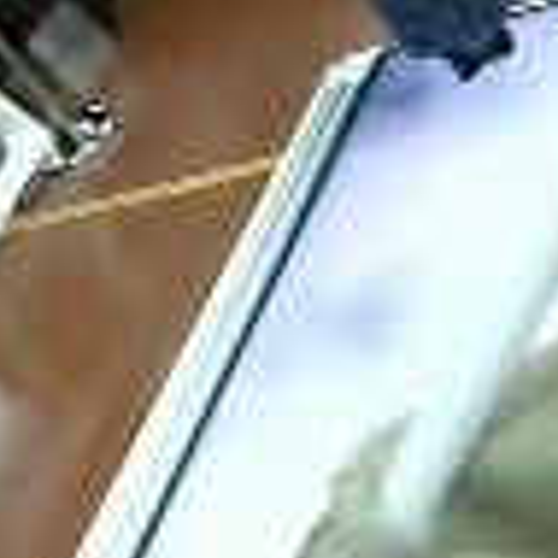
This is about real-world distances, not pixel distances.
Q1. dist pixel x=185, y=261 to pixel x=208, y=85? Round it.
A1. Around 0.74 m.

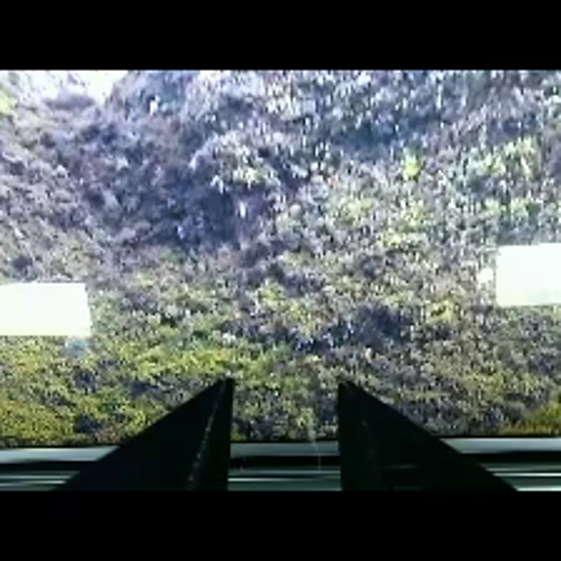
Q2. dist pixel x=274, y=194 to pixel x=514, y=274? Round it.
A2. Around 0.16 m.

